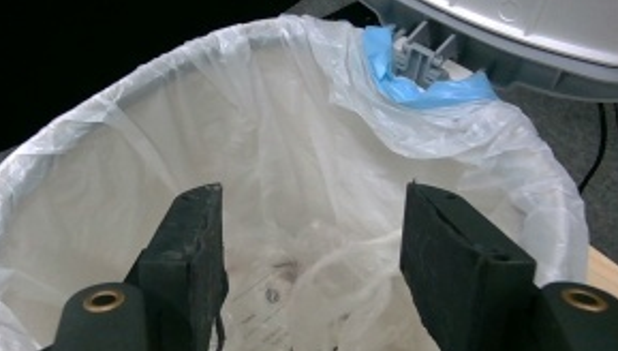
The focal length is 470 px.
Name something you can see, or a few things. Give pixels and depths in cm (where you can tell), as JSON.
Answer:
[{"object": "bin liner", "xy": [88, 219], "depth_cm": 22.2}, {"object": "crumpled clear wrapper", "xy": [268, 343]}]

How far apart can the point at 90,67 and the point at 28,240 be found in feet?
3.059

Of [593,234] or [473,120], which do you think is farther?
[593,234]

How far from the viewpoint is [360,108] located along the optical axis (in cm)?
20.7

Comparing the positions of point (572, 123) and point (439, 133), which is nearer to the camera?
point (439, 133)

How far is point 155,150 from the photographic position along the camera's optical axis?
0.230m

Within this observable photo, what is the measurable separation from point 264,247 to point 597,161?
1.230 metres

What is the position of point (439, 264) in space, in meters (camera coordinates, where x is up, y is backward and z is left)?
(-0.016, -0.086, -0.023)

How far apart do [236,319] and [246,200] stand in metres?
0.083

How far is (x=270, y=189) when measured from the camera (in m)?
0.309

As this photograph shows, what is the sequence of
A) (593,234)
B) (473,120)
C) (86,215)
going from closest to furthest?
(473,120)
(86,215)
(593,234)

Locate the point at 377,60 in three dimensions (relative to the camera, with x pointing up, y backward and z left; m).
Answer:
(0.051, -0.210, -0.030)

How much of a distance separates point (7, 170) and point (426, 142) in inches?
6.60

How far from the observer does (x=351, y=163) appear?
0.844ft

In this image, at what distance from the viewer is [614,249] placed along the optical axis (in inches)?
44.16

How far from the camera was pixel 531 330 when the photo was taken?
7.2 centimetres

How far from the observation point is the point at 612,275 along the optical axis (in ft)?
1.360

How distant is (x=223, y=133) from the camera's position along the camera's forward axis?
0.263 metres
